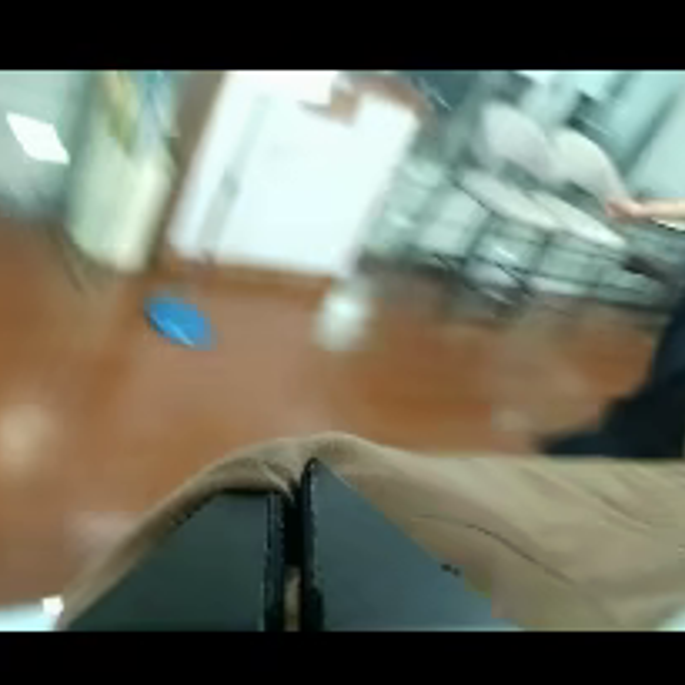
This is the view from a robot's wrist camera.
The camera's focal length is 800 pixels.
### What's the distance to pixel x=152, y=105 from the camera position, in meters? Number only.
2.443

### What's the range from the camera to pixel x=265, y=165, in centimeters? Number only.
281.2

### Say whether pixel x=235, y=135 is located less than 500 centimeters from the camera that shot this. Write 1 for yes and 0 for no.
1

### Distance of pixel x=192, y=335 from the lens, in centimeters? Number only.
252.9

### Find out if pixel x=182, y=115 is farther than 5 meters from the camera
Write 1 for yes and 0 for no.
0

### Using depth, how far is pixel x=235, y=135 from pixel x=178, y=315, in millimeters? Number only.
631

